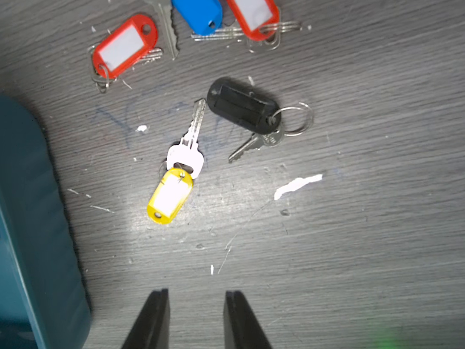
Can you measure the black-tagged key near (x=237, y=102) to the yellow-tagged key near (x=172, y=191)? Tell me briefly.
roughly 0.076 meters

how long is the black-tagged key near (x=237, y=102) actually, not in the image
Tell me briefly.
Around 0.049 meters long.

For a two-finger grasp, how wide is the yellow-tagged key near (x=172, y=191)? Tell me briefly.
Something like 0.022 meters.

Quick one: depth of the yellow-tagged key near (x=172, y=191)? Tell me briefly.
Looks like 0.207 meters.

